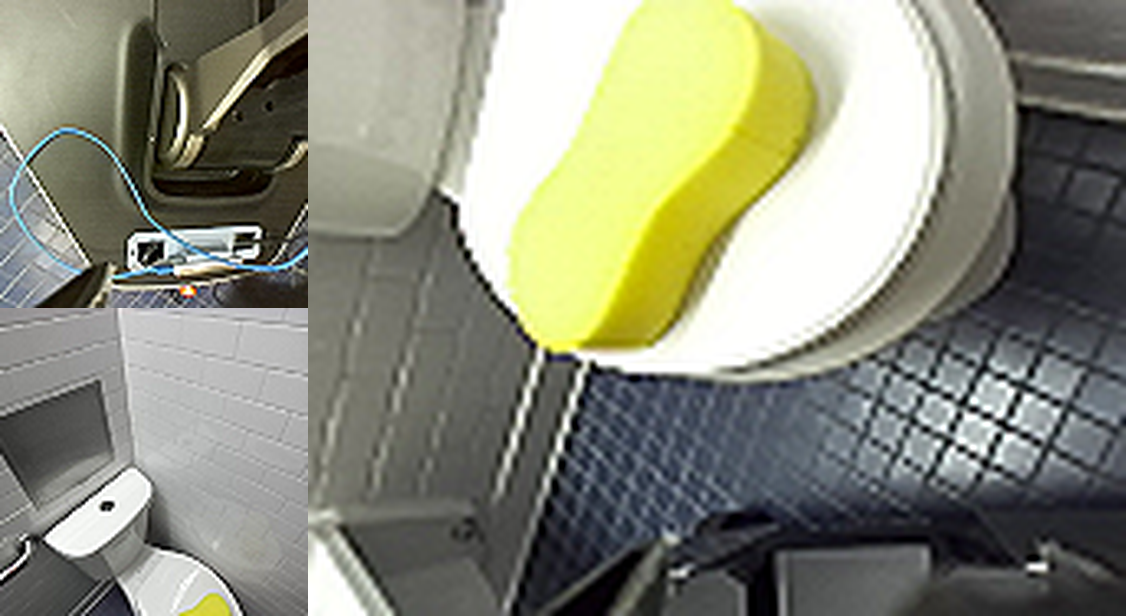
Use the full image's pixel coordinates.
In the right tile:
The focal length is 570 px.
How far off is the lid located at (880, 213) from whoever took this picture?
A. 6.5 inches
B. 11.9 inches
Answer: B
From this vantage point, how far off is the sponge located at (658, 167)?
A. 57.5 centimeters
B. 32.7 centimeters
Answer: B
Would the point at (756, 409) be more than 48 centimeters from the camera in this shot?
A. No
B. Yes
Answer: B
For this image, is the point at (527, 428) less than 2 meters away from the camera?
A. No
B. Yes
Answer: B
